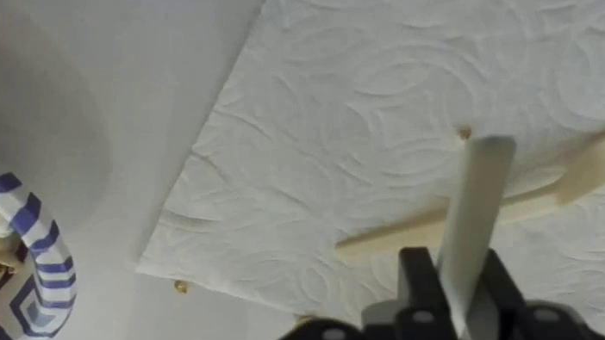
> Seen from the camera, which is farther off, the spoon seen at 479,199 or the wooden fork seen at 592,164?
wooden fork
> In terms of distance from the camera, does point 297,318 exceed point 424,132? Reply YES or NO.
YES
> Can you tell how far the paper towel seen at 385,66 is from the camera in millimeters? Roughly is fine.
209
> If I'm looking through this camera, how far away is point 500,131 in millimeters? Roughly is fine.
224
> the camera and point 131,168 less than 100 millimeters apart? Reply YES or NO.
NO
> Point 265,131: less than 500 millimeters from camera? Reply YES or NO.
YES
> What's the depth to point 572,240 in millimeters? Roughly is fine.
255
> At what distance from the camera does point 222,219 appear in millimeters? Roughly is fine.
257
